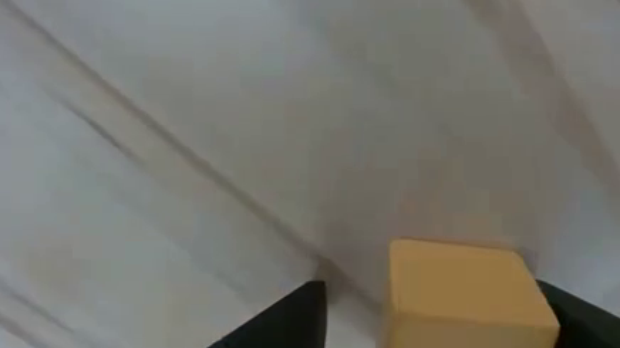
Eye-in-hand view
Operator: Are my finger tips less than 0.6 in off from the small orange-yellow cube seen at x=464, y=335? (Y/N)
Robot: N
